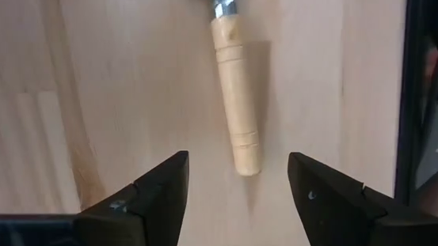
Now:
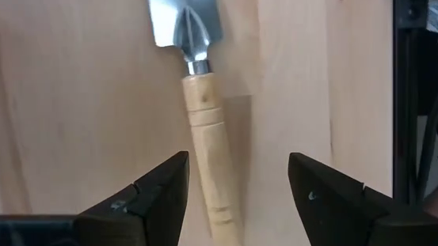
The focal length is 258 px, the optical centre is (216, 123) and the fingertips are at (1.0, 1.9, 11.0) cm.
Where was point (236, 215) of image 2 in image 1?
[255, 140]
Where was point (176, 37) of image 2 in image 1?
out of view
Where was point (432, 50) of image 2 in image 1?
out of view
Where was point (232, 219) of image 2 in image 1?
[252, 144]
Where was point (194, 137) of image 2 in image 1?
[220, 72]
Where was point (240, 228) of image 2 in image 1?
[258, 154]
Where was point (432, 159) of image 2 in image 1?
[433, 121]
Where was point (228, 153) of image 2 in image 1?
[249, 87]
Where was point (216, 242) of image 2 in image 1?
[237, 164]
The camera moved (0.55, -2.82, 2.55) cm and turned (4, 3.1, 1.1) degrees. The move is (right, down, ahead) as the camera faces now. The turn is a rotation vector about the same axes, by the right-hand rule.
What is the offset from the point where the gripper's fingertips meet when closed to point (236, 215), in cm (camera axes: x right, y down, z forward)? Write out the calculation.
In image 1: (255, 140)
Lens distortion: small
With the camera's turn undone = (255, 140) rotated by (-4, -3.1, -1.1) degrees = (242, 157)
Disparity in y = 157 - 215 = -58 px
Pixels from centre = 157 - 123 = 34 px
Depth = (focal length · move down - pixels from centre · move ahead) / disparity = (258 · (-2.82) - 34 · 2.55) / (-58) = (-727.56 - 86.7) / (-58) = -814.26 / (-58) = 14.0 cm
Right of the camera = (x - centre x) · depth / focal length = (236 - 216) · 14.0 / 258 = 1.1 cm
Down from the camera = (y - centre y) · depth / focal length = (215 - 123) · 14.0 / 258 = 5.0 cm
From the fingertips = (right, down, depth) - fingertips = (1.1, 5.0, 14.0) - (1.0, 1.9, 11.0) = (0.1, 3.1, 3.0) cm
Would closing now pinch that exact spot? no
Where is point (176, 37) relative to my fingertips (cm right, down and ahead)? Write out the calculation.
In image 1: out of view, so can't triangulate
Depth ≈ 12.7 cm
Right of the camera = (x - centre x) · depth / focal length = (176 - 216) · 12.7 / 258 = -2.0 cm
Down from the camera = (y - centre y) · depth / focal length = (37 - 123) · 12.7 / 258 = -4.2 cm
From the fingertips = (right, down, depth) - fingertips = (-2.0, -4.2, 12.7) - (1.0, 1.9, 11.0) = (-3.0, -6.1, 1.7) cm
Would closing now pinch that exact spot? no
